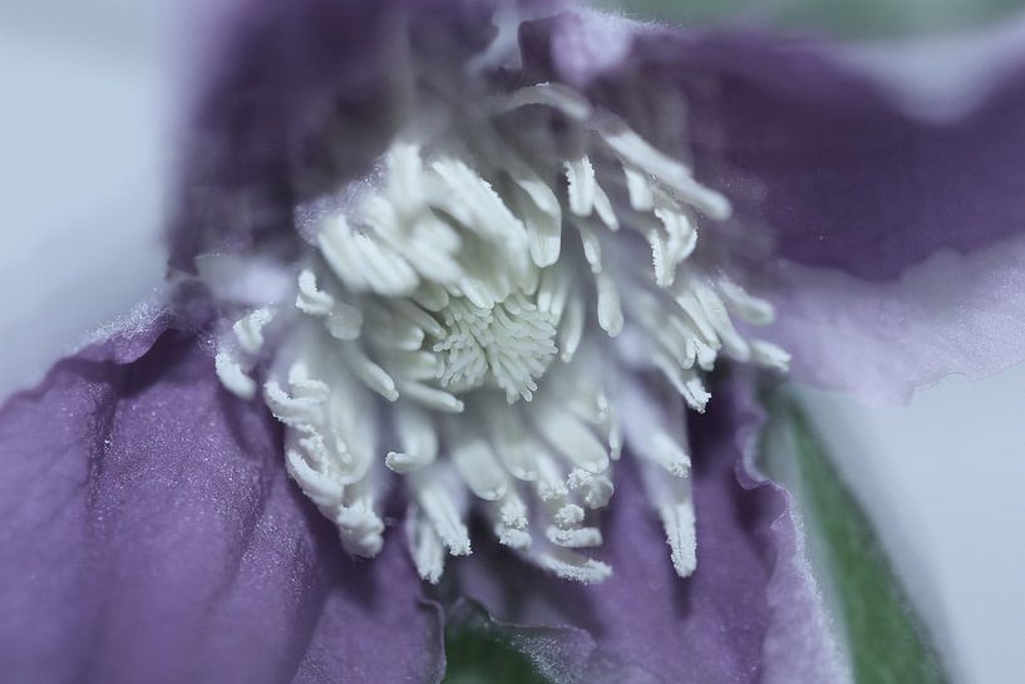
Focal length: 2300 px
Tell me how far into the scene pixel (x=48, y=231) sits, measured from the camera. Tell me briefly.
About 0.085 m.
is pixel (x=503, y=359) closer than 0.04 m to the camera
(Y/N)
N.
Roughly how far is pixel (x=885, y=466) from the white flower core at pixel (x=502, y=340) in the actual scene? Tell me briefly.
Around 0.018 m, point to point.
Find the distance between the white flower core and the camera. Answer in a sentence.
That's 0.102 m.
